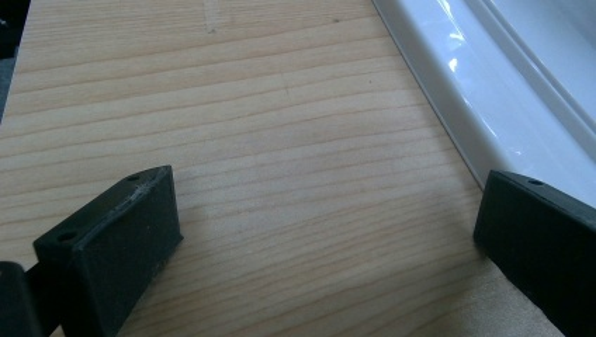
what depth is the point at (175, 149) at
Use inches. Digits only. 4
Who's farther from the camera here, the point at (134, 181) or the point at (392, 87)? point at (392, 87)
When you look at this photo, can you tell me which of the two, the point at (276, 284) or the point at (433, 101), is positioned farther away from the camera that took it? point at (433, 101)
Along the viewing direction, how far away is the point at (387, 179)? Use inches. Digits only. 4
